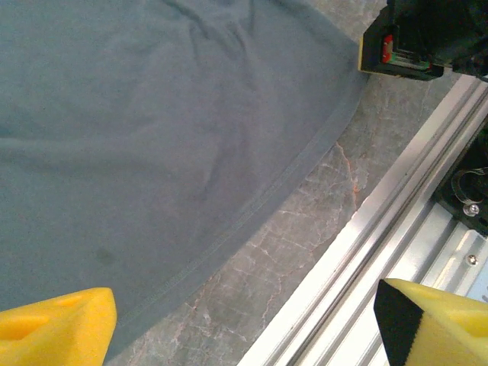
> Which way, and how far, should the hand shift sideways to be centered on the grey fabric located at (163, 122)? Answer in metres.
0.084 m left.
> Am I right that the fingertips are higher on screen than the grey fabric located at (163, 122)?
No.
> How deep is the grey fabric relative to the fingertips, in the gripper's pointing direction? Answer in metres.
Roughly 0.234 m.
